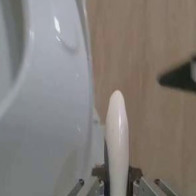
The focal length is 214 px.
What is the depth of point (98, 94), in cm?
66.3
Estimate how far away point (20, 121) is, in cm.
18.2
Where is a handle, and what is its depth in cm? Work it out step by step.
Location: (117, 137)
Edges: (106, 144), (129, 144)
Apparent size = 129 - 106 = 23 px
Actual size: about 1.8 cm
Depth = focal length * actual size / apparent size = 214 * 1.8 / 23 = 16.7 cm
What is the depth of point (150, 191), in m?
0.14
